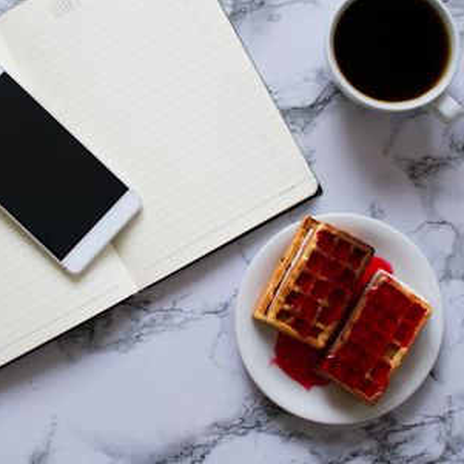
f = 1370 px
the waffle located at <375, 338> to the white plate located at <330, 393> straight line = 5.6 cm
direct distance the white smartphone located at <33, 168>–the white coffee cup located at <430, 94> = 27.3 cm
depth of the waffle located at <375, 338> = 92.2 cm
dist pixel <359, 336> to pixel <275, 105> = 17.0 cm
